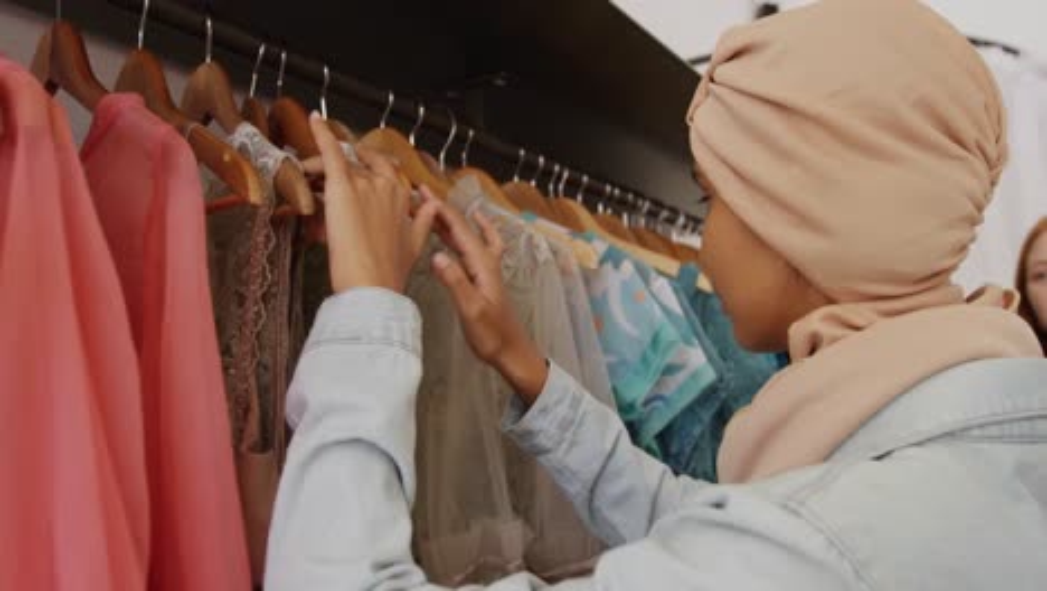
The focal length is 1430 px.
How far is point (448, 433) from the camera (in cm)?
168.3
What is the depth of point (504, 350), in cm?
161.8
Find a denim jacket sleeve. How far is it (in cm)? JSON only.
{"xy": [596, 462], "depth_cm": 168.0}
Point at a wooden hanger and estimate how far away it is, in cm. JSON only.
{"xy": [229, 117], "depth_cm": 160.0}
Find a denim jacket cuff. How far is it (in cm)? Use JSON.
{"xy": [368, 321], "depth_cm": 135.6}
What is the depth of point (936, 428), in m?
1.27
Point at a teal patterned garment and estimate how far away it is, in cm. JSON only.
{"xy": [721, 395], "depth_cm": 202.2}
